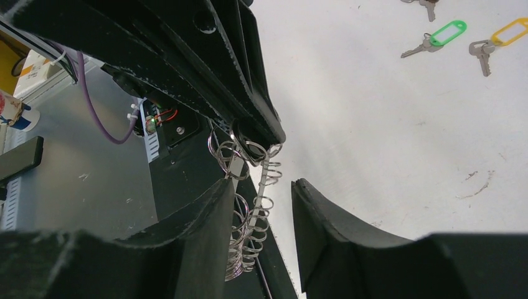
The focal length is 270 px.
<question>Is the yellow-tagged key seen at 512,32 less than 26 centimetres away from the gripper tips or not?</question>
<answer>no</answer>
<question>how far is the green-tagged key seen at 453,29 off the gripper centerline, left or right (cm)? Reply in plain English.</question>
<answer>The side-to-side move that centers the gripper on the green-tagged key seen at 453,29 is 25.7 centimetres right.</answer>
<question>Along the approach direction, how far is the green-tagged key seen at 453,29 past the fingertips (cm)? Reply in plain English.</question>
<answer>The approach-axis offset between the TCP and the green-tagged key seen at 453,29 is 27.6 centimetres.</answer>
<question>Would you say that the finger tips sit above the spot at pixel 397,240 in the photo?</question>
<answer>Yes.</answer>
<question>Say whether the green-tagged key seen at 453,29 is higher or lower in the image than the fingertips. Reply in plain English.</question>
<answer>In the image, the green-tagged key seen at 453,29 appears higher than the fingertips.</answer>
